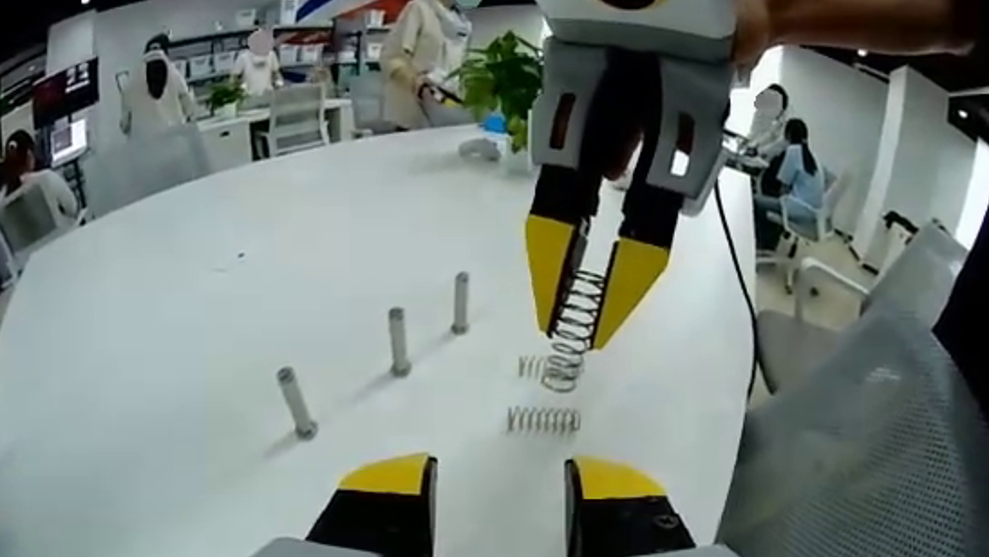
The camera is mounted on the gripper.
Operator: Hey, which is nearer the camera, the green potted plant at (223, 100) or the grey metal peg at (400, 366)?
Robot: The grey metal peg.
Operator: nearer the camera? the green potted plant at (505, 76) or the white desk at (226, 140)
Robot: The green potted plant.
